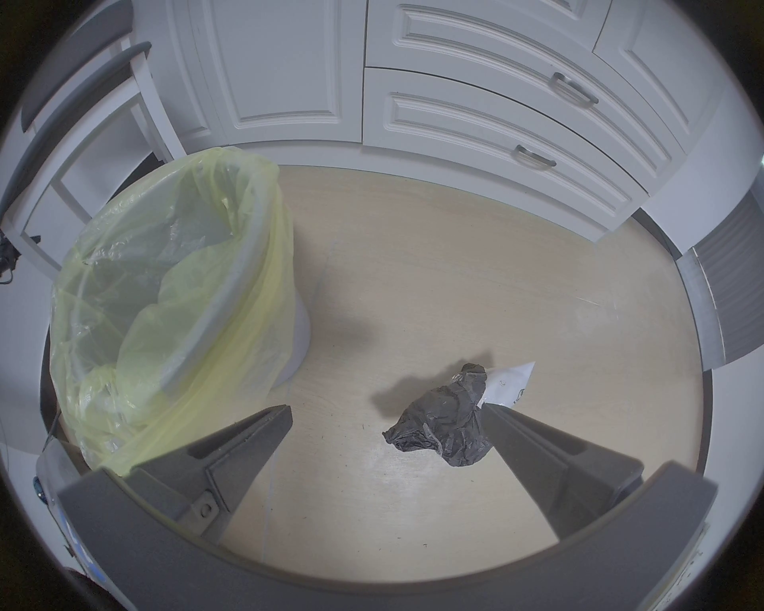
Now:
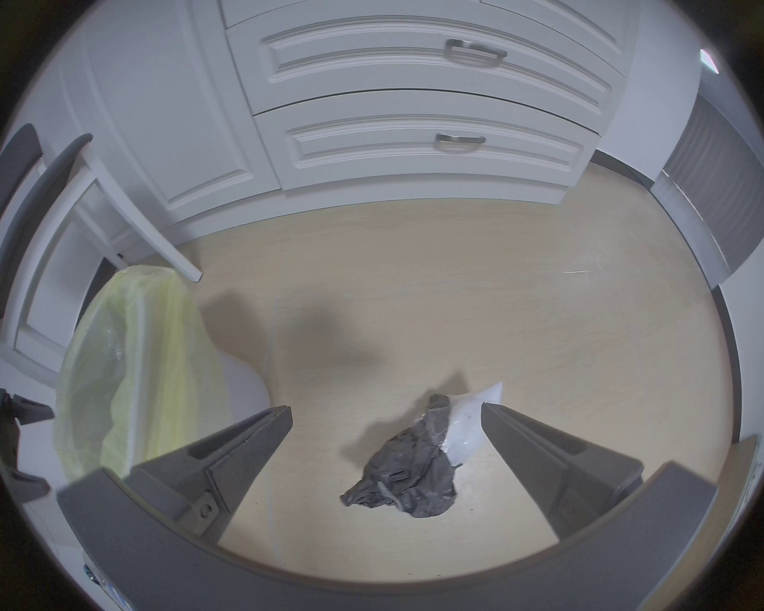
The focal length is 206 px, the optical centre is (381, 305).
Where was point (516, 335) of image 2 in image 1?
[539, 336]
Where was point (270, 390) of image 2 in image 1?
[312, 323]
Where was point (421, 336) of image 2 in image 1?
[464, 312]
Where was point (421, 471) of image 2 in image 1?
[465, 418]
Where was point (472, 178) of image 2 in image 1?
[532, 192]
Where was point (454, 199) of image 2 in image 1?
[510, 206]
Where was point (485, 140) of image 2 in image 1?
[555, 164]
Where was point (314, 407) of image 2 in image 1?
[353, 349]
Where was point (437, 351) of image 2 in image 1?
[475, 328]
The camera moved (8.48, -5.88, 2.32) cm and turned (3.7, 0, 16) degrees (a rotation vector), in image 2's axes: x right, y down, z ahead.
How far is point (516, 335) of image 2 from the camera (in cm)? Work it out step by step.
Match in image 1: (539, 336)
Lens distortion: too large to triangulate
Estimated depth ≈ 32.5 cm
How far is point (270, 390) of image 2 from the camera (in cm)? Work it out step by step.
Match in image 1: (312, 323)
Lens distortion: too large to triangulate
Estimated depth ≈ 30.6 cm
